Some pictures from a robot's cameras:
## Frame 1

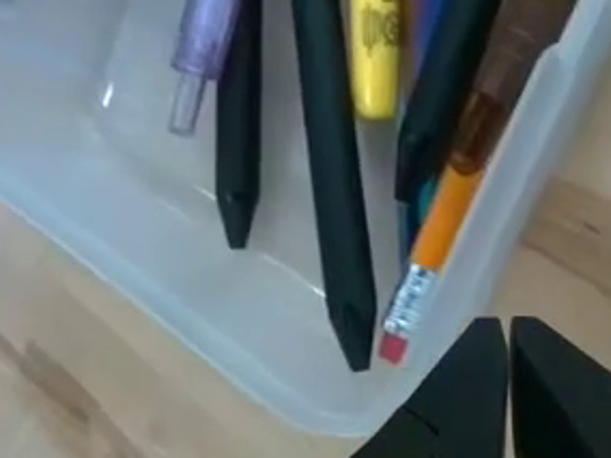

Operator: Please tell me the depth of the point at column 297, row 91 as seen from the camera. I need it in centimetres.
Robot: 16.4 cm, roughly.
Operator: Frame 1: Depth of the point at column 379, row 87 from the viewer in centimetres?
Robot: Around 13.9 cm.
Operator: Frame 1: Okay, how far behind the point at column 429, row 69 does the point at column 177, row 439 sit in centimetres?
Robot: 5.9 cm.
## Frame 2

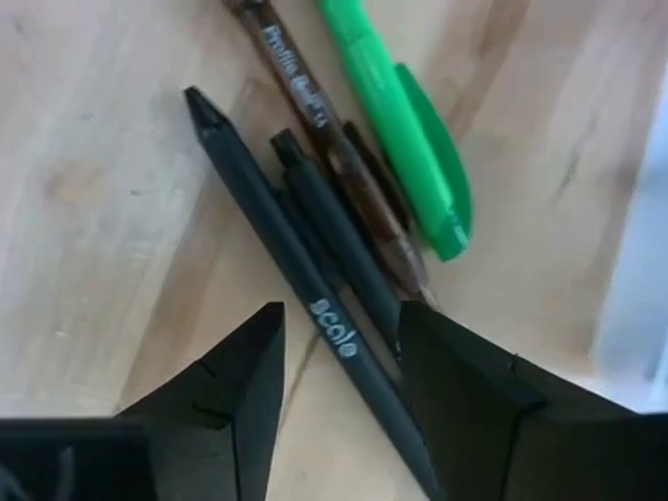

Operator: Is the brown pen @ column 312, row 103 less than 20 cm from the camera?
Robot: yes
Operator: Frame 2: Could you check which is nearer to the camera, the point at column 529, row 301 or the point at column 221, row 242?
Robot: The point at column 221, row 242, it seems.
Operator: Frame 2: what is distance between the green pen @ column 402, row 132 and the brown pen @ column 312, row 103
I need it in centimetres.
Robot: Looks like 2.5 cm.
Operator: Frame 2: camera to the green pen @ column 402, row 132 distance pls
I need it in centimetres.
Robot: The depth is 12.0 cm.
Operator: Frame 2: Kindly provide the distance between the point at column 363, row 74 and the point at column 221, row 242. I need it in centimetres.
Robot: It comes to 5.8 cm.
